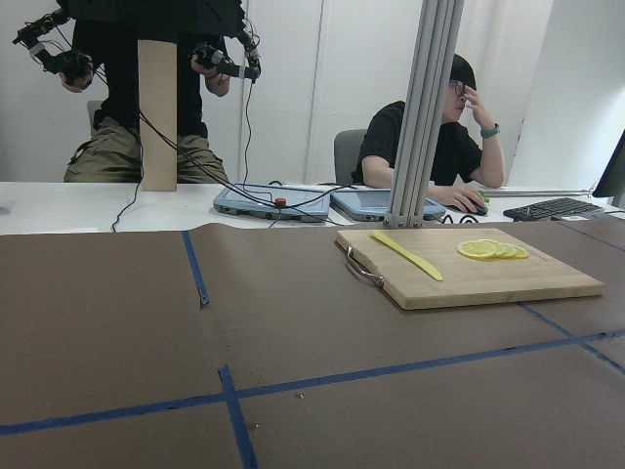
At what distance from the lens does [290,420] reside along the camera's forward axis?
0.36 m

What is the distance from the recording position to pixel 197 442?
333 millimetres

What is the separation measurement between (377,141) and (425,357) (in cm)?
128.3

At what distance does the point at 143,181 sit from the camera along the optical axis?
125.6cm

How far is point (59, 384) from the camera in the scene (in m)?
0.38

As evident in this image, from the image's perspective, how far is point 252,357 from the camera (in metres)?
0.43

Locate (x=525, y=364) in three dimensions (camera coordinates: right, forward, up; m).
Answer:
(0.220, 0.468, -0.132)

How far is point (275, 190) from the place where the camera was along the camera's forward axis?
130.2 centimetres

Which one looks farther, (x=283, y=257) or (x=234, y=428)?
(x=283, y=257)

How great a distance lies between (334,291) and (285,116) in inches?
87.97

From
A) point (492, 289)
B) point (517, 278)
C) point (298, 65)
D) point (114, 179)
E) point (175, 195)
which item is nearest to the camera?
point (492, 289)

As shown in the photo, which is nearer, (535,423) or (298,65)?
(535,423)

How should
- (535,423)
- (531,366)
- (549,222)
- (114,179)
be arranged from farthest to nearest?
1. (114,179)
2. (549,222)
3. (531,366)
4. (535,423)

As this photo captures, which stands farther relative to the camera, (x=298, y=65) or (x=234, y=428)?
(x=298, y=65)

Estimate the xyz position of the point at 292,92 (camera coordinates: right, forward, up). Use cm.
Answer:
(-11.9, 262.8, 83.8)

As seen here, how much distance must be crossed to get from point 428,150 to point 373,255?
0.842 ft

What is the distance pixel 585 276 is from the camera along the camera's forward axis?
0.68 metres

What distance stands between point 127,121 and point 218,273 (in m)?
1.16

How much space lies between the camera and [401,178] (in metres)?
0.80

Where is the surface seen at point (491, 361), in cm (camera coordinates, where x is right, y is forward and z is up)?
(18.5, 47.0, -12.8)

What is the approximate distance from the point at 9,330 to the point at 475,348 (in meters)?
0.47

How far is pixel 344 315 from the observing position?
1.733 feet

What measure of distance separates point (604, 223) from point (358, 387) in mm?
911
